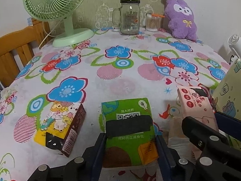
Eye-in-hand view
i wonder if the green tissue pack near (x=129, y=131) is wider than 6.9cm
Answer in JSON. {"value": false}
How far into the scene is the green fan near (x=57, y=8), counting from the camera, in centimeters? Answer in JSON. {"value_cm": 23.9}
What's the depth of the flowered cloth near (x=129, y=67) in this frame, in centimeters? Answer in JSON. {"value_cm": 26.1}
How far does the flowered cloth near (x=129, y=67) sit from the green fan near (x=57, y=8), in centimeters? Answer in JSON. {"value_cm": 29.0}
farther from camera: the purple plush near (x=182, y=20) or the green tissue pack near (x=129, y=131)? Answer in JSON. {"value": "purple plush"}
